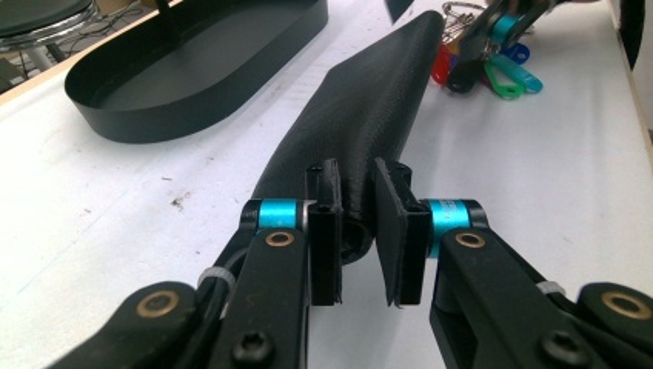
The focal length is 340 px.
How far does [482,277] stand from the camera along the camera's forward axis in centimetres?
6.1

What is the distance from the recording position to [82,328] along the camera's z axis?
0.527 feet

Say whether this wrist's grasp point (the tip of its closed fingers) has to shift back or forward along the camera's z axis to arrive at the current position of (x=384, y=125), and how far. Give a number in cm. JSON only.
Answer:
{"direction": "forward", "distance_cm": 4.6}

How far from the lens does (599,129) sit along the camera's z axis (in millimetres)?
220

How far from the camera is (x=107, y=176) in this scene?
9.17 inches

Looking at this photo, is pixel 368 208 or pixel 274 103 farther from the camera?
pixel 274 103

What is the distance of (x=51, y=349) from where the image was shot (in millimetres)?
155

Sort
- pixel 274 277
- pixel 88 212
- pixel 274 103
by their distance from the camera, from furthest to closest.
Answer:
pixel 274 103 → pixel 88 212 → pixel 274 277

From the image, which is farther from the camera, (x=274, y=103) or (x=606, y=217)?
(x=274, y=103)

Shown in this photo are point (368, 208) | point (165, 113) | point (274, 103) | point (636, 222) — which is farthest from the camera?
point (274, 103)

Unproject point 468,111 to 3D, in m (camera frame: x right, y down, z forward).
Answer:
(0.104, -0.054, 0.245)

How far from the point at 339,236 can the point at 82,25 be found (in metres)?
1.147

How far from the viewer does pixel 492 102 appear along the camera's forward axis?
9.83 inches

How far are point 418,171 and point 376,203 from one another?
0.356 ft

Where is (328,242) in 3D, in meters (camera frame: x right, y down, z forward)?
(0.001, 0.014, 0.083)

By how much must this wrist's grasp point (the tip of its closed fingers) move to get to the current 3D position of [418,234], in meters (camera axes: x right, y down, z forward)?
(0.012, 0.004, -0.034)

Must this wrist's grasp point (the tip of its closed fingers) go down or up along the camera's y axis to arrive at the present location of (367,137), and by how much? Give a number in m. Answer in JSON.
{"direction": "up", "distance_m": 0.029}

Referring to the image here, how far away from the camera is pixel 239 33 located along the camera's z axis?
0.375 m

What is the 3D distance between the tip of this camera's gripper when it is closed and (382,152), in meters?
0.040

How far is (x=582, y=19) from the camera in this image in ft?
1.062

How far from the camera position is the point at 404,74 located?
0.183 meters

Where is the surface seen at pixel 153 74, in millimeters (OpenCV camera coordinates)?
(-170, -108, 325)

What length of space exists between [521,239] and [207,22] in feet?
1.310

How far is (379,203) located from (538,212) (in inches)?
5.03

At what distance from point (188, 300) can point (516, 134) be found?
0.232 m

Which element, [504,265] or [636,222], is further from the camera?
[636,222]
